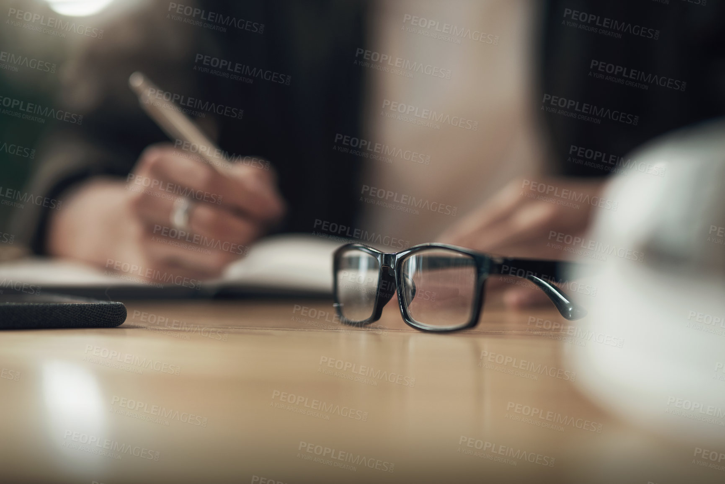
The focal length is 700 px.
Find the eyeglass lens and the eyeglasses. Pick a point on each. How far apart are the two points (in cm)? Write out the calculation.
Eyeglass lens: at (439, 287), depth ≈ 35.1 cm
Eyeglasses: at (433, 283), depth ≈ 35.0 cm
Offset in the image plane ≈ 0.4 cm
Depth offset = 35.1 - 35.0 = 0.1 cm
Total distance = sqrt(offset in the image plane^2 + depth offset^2) = sqrt(0.4^2 + 0.1^2) = 0.4 cm
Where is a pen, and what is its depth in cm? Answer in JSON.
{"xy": [174, 120], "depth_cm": 48.6}
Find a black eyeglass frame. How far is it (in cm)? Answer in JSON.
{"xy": [482, 275], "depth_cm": 34.3}
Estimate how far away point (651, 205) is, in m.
0.333
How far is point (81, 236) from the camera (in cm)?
63.3
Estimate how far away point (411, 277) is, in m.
0.348
